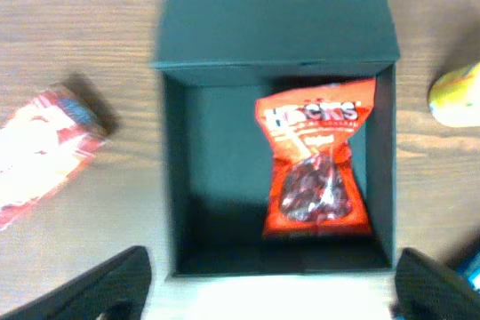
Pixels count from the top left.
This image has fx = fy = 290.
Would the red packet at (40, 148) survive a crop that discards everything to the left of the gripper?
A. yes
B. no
B
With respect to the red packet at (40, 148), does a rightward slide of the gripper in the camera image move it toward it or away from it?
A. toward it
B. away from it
B
